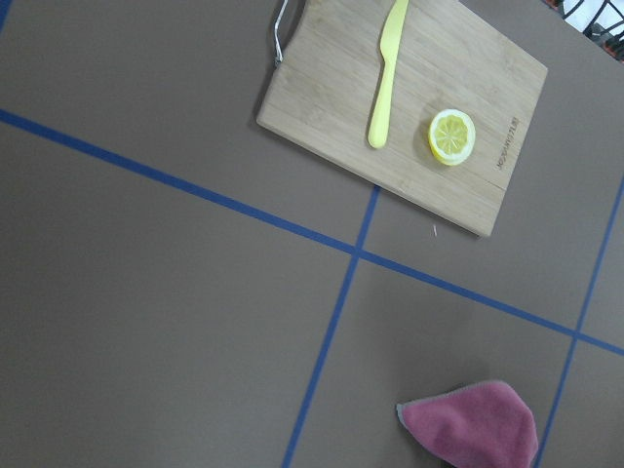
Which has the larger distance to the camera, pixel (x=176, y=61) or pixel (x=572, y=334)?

Pixel (x=572, y=334)

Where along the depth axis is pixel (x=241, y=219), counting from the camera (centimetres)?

48.2 cm

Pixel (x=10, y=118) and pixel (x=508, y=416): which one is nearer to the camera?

Pixel (x=10, y=118)

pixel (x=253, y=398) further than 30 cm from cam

Yep

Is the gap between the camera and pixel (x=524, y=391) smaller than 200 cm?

Yep

